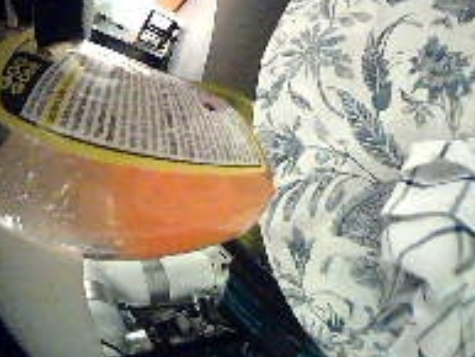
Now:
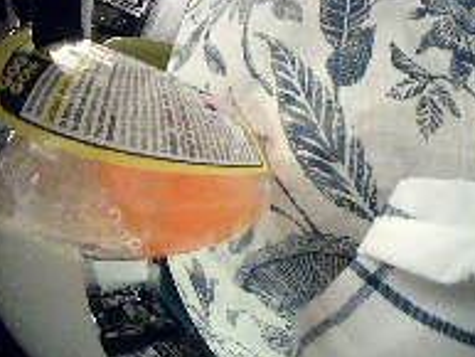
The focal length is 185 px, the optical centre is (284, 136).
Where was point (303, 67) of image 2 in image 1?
[359, 103]
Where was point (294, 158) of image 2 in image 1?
[361, 148]
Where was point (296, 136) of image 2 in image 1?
[361, 137]
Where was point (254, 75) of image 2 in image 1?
[331, 109]
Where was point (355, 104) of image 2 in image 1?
[387, 119]
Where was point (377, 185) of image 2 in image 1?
[403, 153]
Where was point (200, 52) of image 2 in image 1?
[286, 96]
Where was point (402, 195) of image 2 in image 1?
[412, 150]
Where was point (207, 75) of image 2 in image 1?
[297, 110]
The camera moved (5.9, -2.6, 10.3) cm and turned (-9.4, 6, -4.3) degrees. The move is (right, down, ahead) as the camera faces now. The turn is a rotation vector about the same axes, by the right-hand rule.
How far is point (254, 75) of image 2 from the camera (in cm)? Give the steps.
Same point in image 1: (331, 109)
Lens distortion: small
With the camera's turn undone = (331, 109) rotated by (9.4, -6, 4.3) degrees = (315, 81)
Disparity in x = 315 - 254 = 61 px
Pixels from centre = 315 - 284 = 31 px
Depth = (focal length * move right - pixels from centre * move ahead) / disparity = (185 * 5.9 - 31 * 10.3) / 61 = (1091.5 - 319.3) / 61 = 772.2 / 61 = 12.7 cm
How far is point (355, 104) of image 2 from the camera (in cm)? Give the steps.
Same point in image 1: (387, 119)
Lens distortion: too large to triangulate
Depth: about 8.6 cm
